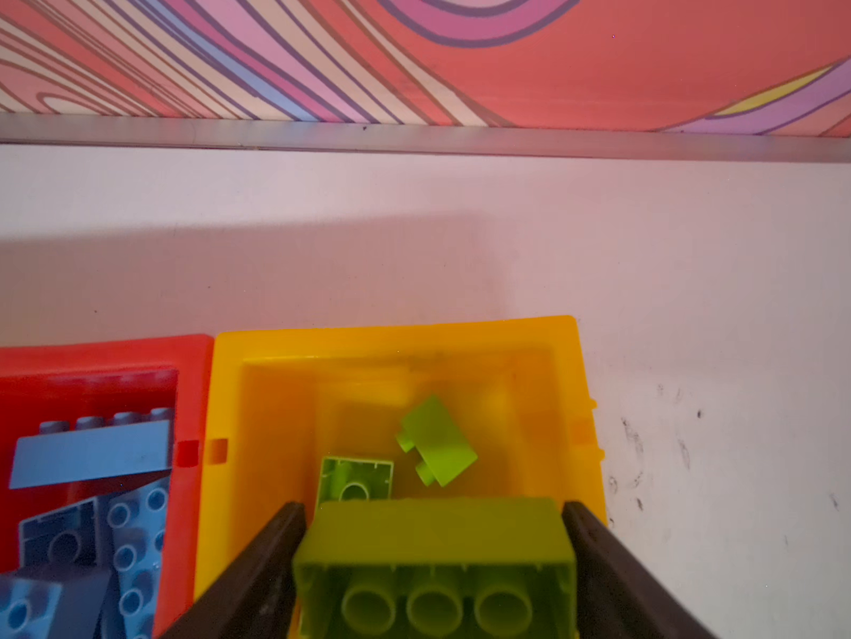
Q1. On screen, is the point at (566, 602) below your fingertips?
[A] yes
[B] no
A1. A

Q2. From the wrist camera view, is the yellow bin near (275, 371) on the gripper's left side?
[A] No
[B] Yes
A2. B

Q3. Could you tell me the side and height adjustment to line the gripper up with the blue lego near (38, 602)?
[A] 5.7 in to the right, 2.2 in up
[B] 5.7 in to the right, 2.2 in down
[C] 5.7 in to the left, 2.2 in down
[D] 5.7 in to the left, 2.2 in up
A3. C

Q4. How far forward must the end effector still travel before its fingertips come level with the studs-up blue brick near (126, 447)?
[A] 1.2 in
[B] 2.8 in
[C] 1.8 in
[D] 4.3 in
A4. C

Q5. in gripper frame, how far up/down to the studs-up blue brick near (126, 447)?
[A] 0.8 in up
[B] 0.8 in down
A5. B

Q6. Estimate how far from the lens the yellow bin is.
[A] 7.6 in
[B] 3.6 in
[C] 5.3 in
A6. C

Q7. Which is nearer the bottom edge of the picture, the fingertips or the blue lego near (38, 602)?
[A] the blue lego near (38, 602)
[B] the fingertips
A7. A

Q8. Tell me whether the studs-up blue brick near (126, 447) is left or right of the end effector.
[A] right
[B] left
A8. B

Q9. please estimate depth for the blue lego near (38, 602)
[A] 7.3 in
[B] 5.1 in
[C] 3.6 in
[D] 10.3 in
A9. B

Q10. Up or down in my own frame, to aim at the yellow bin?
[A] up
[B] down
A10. A

